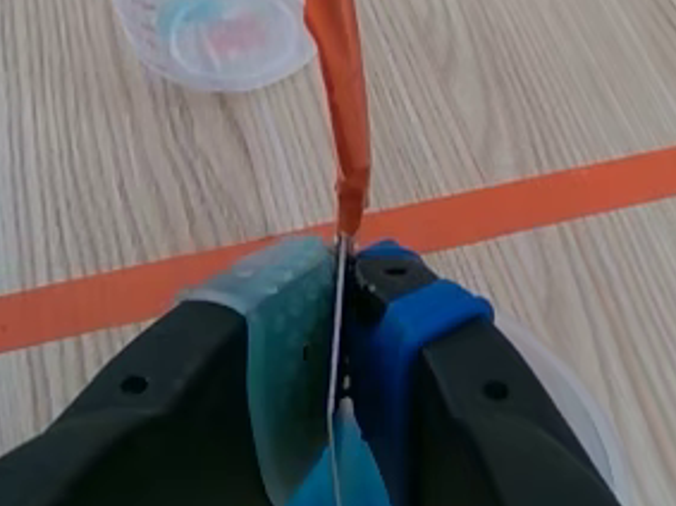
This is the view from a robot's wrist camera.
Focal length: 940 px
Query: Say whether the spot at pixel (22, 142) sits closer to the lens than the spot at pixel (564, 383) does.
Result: No.
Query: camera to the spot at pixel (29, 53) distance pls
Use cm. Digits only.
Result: 35.6
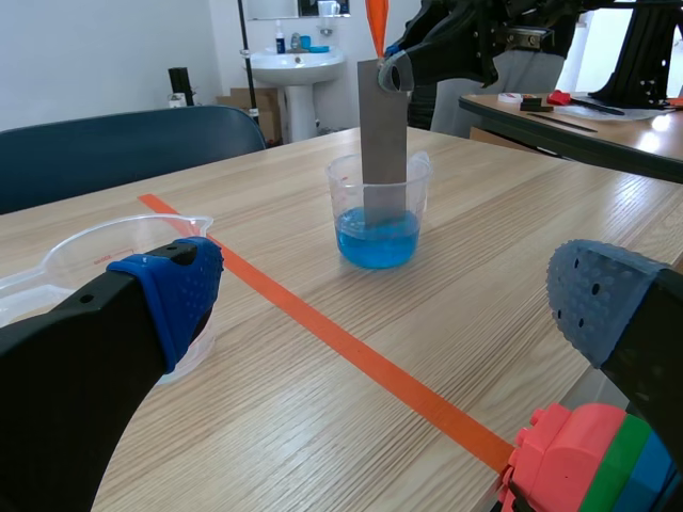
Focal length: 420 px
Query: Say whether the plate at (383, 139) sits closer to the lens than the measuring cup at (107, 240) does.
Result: No.
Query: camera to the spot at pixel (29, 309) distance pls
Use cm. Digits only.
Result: 21.5
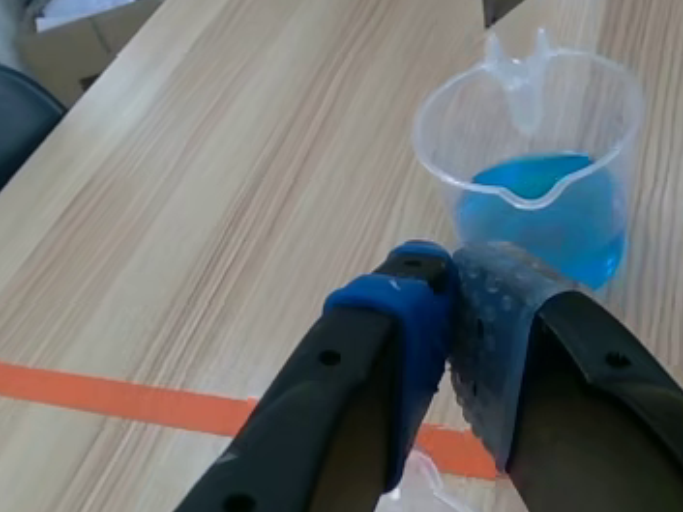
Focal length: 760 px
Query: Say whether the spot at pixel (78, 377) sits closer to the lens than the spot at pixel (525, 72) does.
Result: No.
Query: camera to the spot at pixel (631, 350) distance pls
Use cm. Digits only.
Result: 7.7
